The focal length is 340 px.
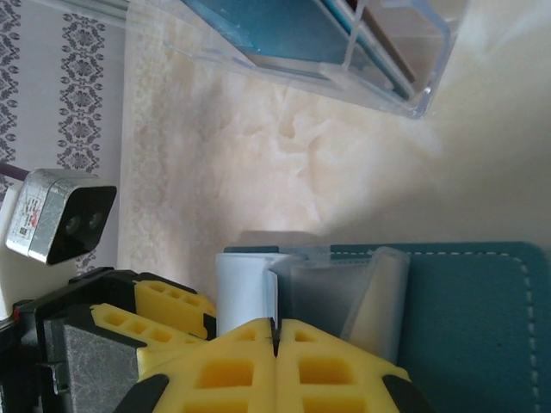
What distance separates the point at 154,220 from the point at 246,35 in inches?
11.41

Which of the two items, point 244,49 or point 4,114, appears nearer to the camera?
point 244,49

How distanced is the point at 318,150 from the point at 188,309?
0.122 meters

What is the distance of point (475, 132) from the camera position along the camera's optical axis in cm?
8.0

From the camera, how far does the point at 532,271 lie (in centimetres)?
6.9

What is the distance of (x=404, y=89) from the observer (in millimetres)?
93

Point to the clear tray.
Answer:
(387, 82)

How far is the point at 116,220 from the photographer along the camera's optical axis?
667 millimetres

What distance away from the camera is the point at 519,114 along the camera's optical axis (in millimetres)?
73

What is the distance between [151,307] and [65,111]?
590mm

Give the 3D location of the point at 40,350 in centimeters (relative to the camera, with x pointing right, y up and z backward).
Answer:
(-10.7, -6.4, -15.2)

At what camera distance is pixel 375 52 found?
0.080m

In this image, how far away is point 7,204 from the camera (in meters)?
0.154

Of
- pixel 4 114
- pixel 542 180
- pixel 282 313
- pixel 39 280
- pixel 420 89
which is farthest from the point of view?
pixel 4 114

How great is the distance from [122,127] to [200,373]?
25.21 inches

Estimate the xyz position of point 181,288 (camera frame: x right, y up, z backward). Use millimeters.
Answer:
(-60, -50, -214)

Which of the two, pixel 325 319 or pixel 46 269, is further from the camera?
pixel 46 269

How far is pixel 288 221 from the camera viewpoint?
147mm
